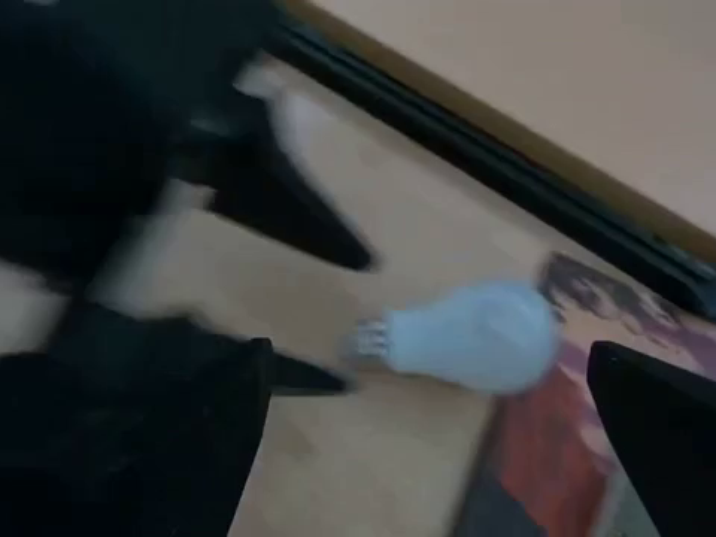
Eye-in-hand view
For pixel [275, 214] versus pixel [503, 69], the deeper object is pixel [503, 69].
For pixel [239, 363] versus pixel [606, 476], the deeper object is pixel [606, 476].
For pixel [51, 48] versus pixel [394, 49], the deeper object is pixel [394, 49].
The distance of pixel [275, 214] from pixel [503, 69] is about 283mm.
